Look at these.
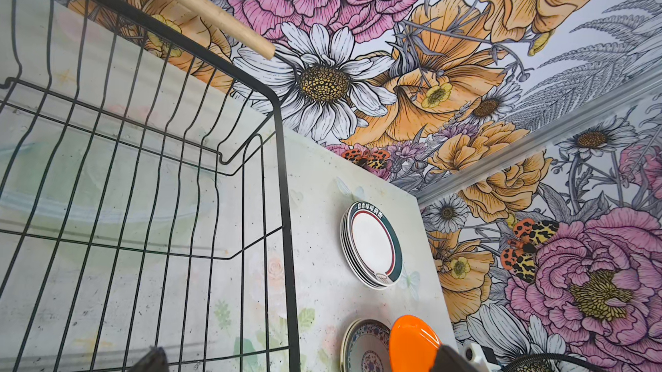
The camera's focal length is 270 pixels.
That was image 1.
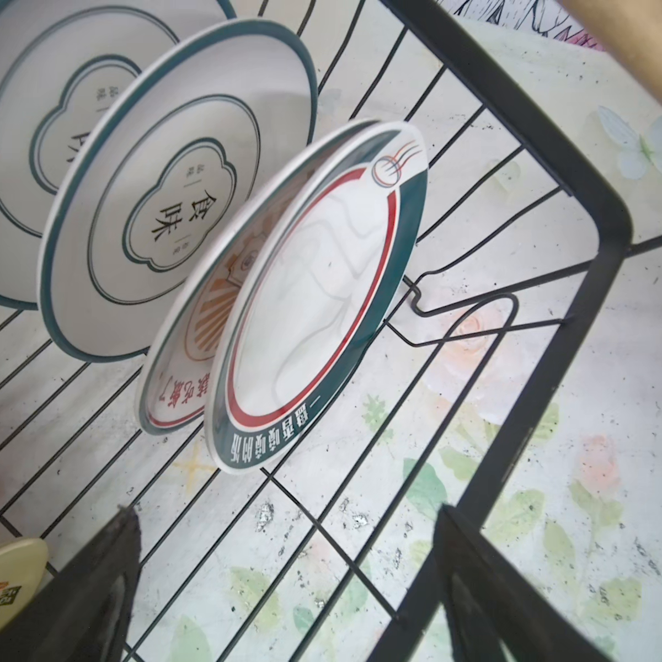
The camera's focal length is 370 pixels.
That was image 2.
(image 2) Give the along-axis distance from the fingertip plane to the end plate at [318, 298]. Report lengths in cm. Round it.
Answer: 12cm
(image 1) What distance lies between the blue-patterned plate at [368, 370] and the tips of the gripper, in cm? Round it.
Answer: 45cm
